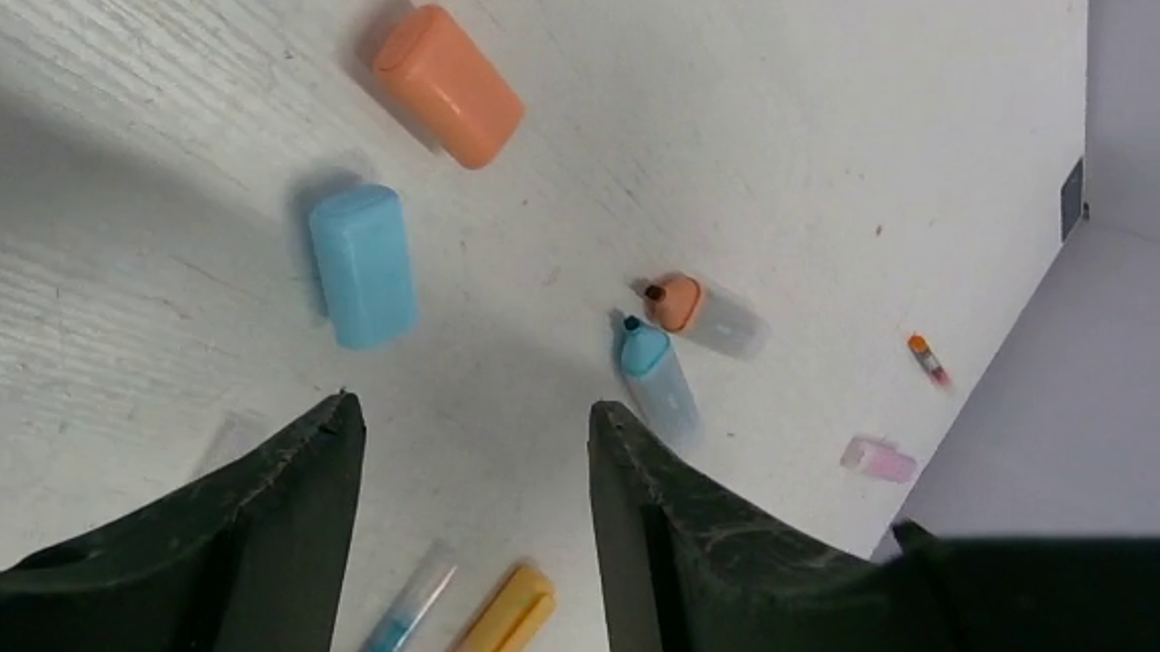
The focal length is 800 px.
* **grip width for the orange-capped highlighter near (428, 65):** 0.02 m
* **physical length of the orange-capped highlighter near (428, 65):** 0.04 m
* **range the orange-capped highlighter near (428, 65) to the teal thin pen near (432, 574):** 0.19 m
